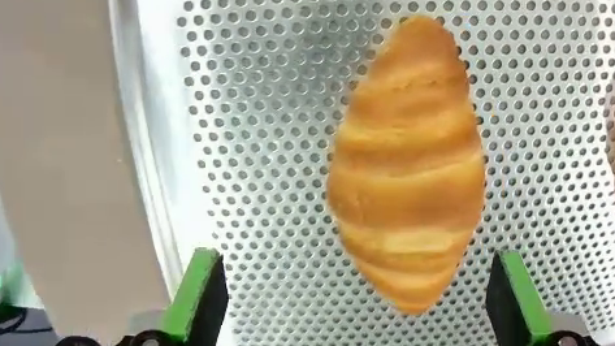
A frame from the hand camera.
[request] Can you estimate how wide the bread at pixel (x=406, y=178) actually is? Answer in a sentence.
[reply] The breadth of the bread at pixel (x=406, y=178) is about 6.4 centimetres.
[request] Can you tell how far the bread at pixel (x=406, y=178) is from the camera? Answer in a sentence.
[reply] The camera is separated from the bread at pixel (x=406, y=178) by 18.2 centimetres.
